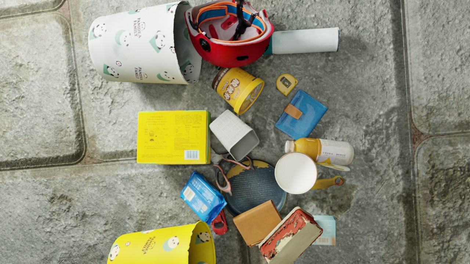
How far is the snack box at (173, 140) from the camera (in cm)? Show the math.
Edges: (137, 137), (210, 137)
Real size ≈ 21.5 cm
Size in the image = 210 − 137 = 73 px
Focal length ≈ 340 px
Depth = focal length × real size / size in the image = 340 × 21.5 / 73 = 100.1 cm
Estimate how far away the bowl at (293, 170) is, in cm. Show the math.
Edges: (274, 173), (317, 173)
Real size ≈ 11.8 cm
Size in the image = 317 − 274 = 43 px
Depth = focal length × real size / size in the image = 340 × 11.8 / 43 = 93.3 cm
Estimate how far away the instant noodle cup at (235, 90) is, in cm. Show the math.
Edges: (217, 73), (255, 100)
Real size ≈ 13.5 cm
Size in the image = √((255 − 217)² + (100 − 73)²) = 47 px
Depth = focal length × real size / size in the image = 340 × 13.5 / 47 = 97.7 cm
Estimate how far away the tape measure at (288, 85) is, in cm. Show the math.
Edges: (292, 75), (279, 90)
Real size ≈ 5.9 cm
Size in the image = √((292 − 279)² + (90 − 75)²) = 20 px
Depth = focal length × real size / size in the image = 340 × 5.9 / 20 = 100.3 cm
